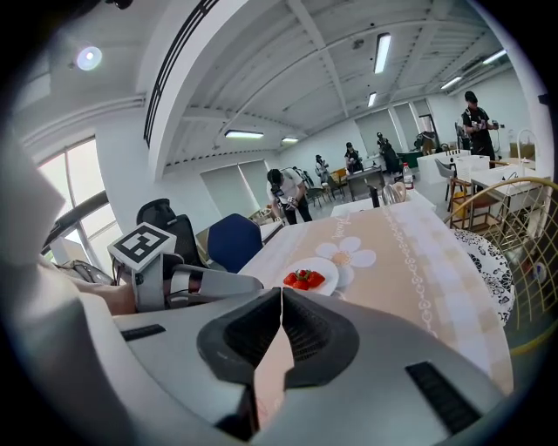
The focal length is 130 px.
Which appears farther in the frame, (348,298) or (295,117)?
(295,117)

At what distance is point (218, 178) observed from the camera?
12.069 feet

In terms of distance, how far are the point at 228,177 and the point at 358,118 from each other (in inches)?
201.75

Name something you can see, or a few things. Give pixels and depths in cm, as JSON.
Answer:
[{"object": "plate", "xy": [331, 269], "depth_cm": 27.7}]

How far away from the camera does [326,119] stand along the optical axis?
4.088 m

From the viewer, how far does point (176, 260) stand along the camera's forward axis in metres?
0.118

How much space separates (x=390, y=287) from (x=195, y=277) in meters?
0.296

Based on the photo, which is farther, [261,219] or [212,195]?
[261,219]

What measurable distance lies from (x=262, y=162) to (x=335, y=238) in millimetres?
5279

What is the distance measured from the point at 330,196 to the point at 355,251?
4.485 m

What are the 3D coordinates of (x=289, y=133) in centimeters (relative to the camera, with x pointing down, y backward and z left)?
(-320.2, -418.5, -27.6)

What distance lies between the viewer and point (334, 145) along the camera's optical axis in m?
4.344

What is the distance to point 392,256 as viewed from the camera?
228 millimetres

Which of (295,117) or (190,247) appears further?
(295,117)

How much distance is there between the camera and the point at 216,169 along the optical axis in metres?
3.634

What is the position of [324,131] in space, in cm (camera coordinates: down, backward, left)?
(-346.7, -429.4, -165.3)

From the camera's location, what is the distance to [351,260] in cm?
28.3

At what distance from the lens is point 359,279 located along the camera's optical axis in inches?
9.01
